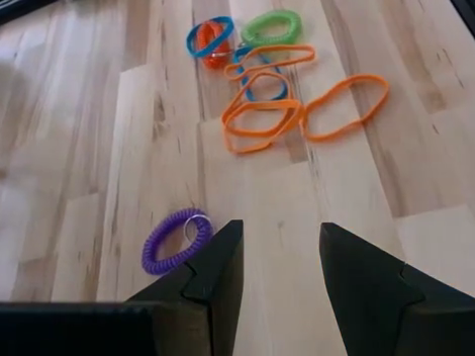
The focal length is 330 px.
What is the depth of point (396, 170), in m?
0.217
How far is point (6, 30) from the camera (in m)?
0.493
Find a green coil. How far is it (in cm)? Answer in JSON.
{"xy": [278, 16], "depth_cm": 30.6}
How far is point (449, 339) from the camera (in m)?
0.046
